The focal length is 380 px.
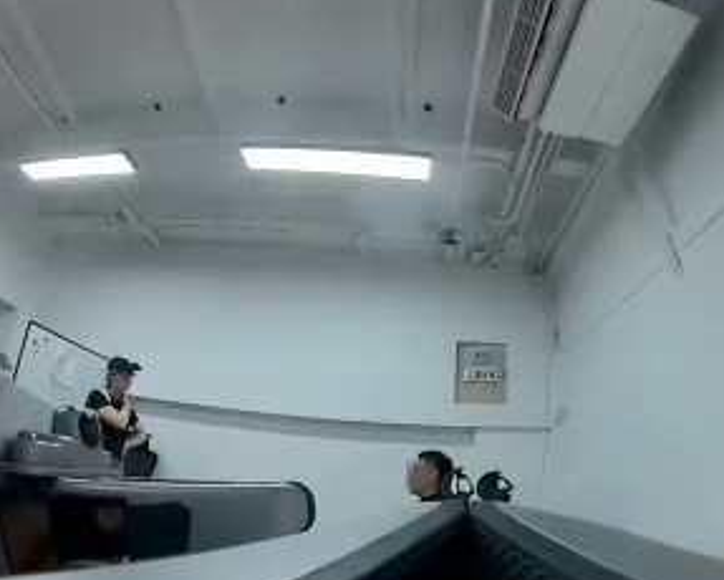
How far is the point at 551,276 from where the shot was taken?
3.305m

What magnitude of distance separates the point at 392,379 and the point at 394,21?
2634 millimetres

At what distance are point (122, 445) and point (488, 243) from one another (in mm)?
3299

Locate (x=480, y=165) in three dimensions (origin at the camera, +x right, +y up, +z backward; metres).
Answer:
(0.829, 0.931, -2.630)

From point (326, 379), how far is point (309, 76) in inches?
92.10

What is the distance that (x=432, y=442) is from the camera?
2.988m

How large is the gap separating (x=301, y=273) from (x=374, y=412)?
4.831 ft

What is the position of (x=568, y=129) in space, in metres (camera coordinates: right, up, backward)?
(1.087, 0.917, -1.808)

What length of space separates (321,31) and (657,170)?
217.3 cm

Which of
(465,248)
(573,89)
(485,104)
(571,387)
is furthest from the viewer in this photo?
(465,248)

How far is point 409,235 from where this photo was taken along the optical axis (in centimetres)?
329.9

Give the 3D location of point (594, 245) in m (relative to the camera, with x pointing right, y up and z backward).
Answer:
(1.670, 0.357, -2.426)

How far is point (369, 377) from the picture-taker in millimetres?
3249

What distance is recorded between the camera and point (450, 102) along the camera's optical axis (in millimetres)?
2470

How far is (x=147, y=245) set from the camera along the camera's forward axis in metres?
4.078

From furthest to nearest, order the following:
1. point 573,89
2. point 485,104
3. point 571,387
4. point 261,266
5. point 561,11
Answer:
point 261,266
point 571,387
point 485,104
point 573,89
point 561,11

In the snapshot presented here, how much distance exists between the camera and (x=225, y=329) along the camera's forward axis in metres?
3.590

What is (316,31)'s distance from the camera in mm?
2204

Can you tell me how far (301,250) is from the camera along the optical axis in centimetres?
381.6

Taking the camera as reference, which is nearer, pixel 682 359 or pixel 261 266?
pixel 682 359

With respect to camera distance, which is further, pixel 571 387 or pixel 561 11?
pixel 571 387

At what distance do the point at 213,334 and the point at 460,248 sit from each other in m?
2.428

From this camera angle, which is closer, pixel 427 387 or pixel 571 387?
pixel 571 387
